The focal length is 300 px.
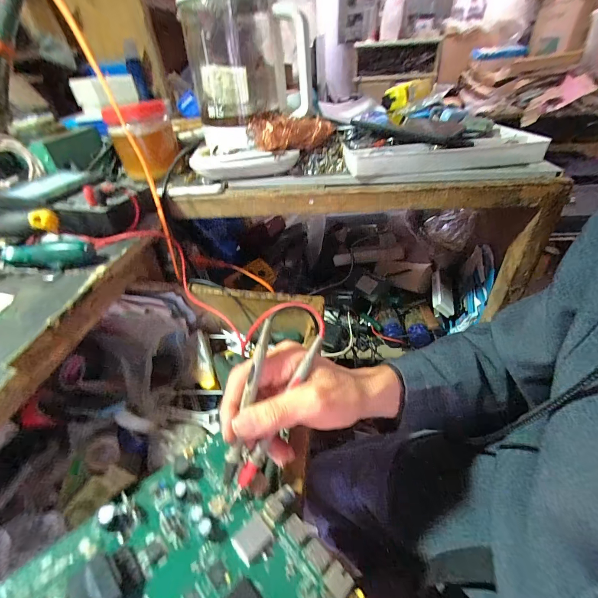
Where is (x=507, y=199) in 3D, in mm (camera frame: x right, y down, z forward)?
(282, -135, 411)

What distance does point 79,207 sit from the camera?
36.8 centimetres

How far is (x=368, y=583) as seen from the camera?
36.3 centimetres

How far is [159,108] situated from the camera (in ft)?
1.53

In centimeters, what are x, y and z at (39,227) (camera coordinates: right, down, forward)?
(-28.8, -7.9, 33.8)

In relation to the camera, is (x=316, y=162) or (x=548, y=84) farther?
(x=548, y=84)

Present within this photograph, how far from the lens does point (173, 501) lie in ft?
0.76

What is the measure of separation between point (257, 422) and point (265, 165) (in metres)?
0.35

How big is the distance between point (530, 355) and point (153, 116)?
0.57 meters

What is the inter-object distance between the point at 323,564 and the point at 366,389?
0.13 m

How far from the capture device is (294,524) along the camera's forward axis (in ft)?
0.76

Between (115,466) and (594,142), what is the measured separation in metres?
2.52

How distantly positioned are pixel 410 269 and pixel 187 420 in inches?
22.01

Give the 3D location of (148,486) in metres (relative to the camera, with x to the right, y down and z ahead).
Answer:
(-0.118, 0.148, 0.240)

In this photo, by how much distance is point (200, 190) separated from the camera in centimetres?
46.4

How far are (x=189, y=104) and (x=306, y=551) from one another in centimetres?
74.1

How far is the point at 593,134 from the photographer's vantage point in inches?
66.40

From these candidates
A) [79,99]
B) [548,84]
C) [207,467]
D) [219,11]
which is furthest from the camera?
[548,84]

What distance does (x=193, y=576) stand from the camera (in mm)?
200

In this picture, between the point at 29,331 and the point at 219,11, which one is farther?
the point at 219,11

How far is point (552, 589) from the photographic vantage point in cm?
20.7

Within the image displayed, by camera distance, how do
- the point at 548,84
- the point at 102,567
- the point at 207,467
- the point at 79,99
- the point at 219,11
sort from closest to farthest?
the point at 102,567
the point at 207,467
the point at 219,11
the point at 79,99
the point at 548,84

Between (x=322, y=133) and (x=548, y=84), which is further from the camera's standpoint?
(x=548, y=84)
